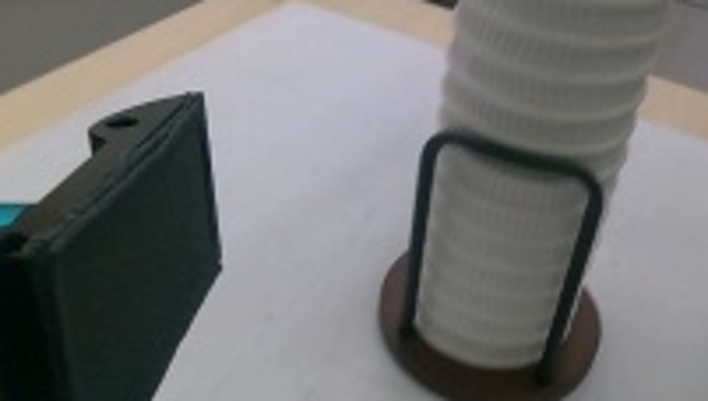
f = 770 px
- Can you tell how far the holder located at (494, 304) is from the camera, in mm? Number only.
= 319
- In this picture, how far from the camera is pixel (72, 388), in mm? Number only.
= 66
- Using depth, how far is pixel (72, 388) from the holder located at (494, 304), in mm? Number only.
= 268
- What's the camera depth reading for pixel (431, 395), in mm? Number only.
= 345
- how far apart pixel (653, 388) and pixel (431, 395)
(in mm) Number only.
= 105
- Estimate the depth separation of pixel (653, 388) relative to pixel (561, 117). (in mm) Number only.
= 91
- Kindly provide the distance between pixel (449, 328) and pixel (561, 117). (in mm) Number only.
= 118
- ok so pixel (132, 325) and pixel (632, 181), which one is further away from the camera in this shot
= pixel (632, 181)
